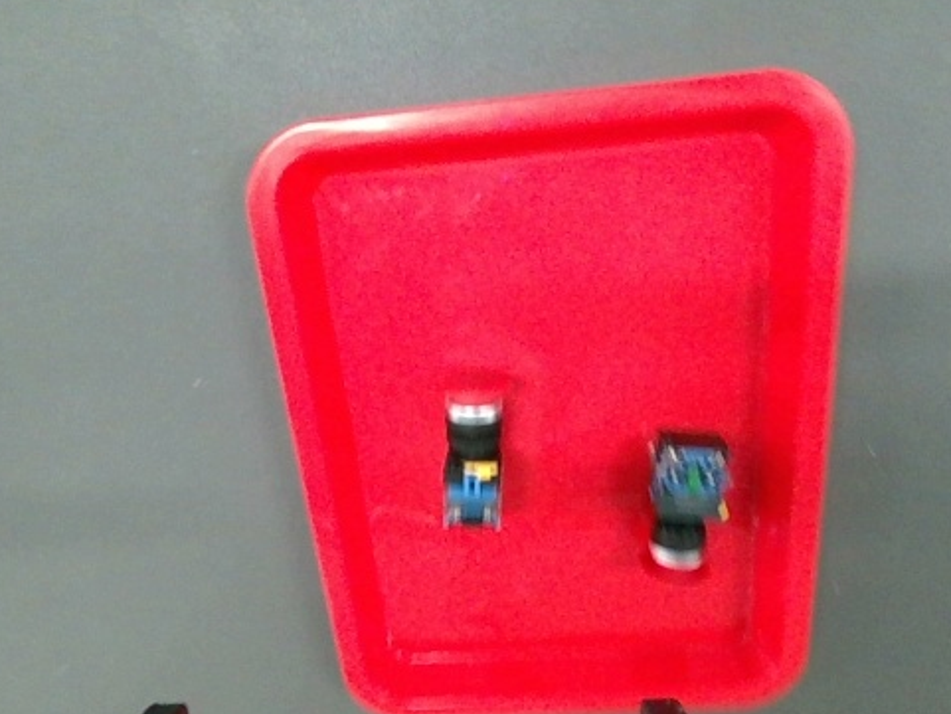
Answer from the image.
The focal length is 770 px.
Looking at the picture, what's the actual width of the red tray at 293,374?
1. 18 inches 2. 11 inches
2.

